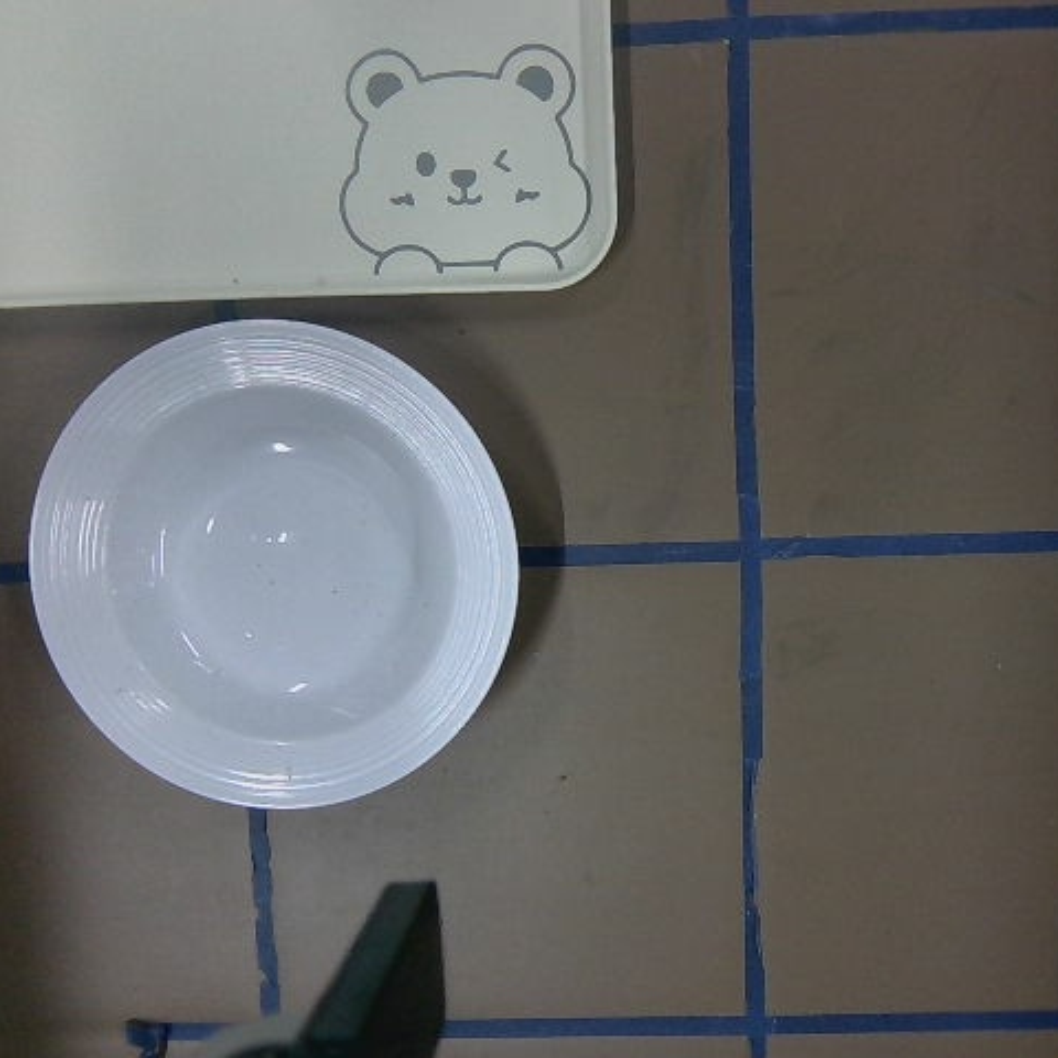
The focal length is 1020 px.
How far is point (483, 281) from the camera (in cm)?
47.5
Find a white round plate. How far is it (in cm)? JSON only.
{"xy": [270, 591], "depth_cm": 48.8}
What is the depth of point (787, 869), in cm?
50.3
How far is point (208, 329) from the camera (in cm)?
44.7
